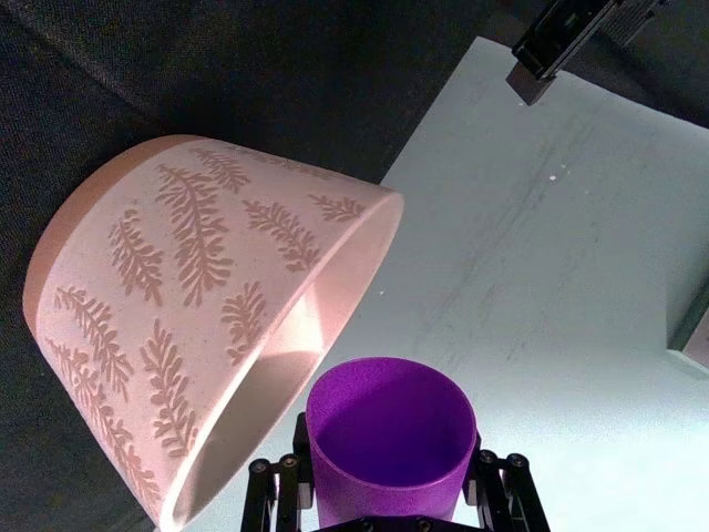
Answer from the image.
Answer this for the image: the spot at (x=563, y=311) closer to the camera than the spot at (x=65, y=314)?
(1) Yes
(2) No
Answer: 2
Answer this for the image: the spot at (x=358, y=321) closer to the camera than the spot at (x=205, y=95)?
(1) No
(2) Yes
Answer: 1
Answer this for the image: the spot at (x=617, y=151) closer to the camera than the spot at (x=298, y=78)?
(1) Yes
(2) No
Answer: 2
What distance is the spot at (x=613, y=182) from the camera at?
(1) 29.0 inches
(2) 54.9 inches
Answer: 1
